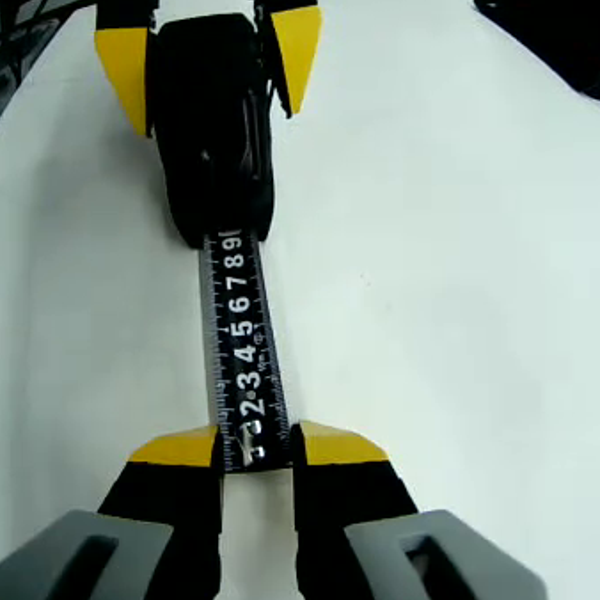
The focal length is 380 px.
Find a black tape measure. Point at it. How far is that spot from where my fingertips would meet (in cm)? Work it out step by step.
Where the fingertips would meet: at (258, 424), depth ≈ 12.5 cm
Black tape measure: at (251, 405), depth ≈ 11.8 cm
Forward = object depth − fingertip depth = 11.8 − 12.5 = -0.7 cm
Right of the fingertips ≈ -0.3 cm
Down from the fingertips ≈ -1.1 cm
Distance = √(forward² + right² + down²) = √((-0.7)² + (-0.3)² + (-1.1)²) = 1.3 cm
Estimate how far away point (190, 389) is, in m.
0.14
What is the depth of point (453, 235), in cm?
16.8
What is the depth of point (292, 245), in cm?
16.9
